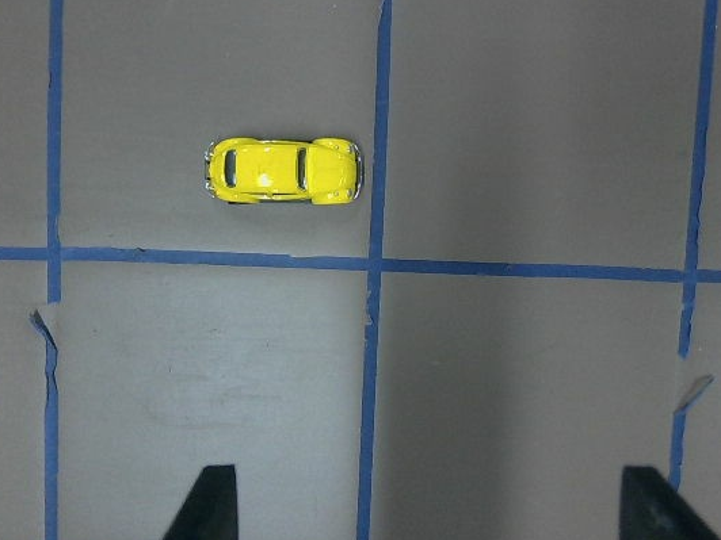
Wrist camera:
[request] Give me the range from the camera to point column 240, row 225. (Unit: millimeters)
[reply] 474
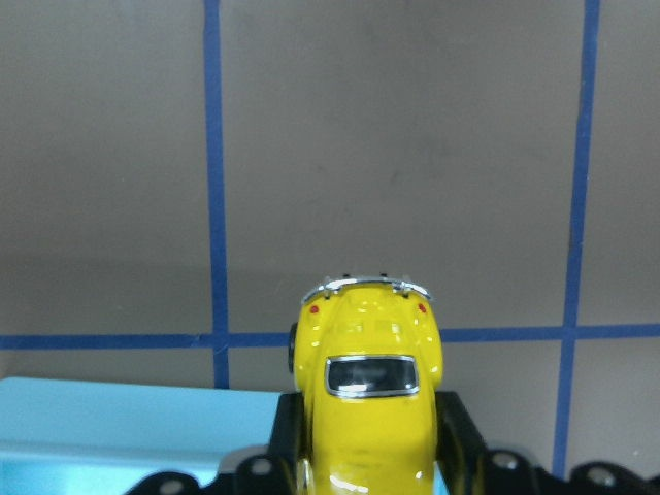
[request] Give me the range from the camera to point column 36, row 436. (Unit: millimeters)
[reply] 245
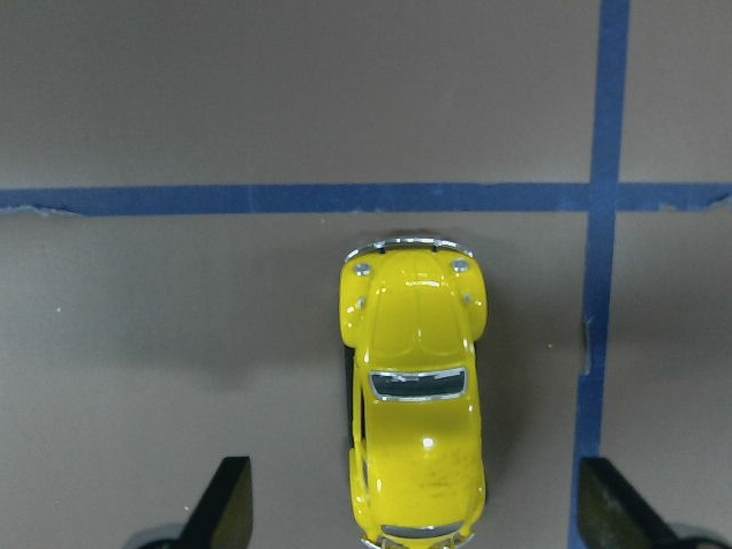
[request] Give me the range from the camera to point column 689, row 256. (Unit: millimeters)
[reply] 189
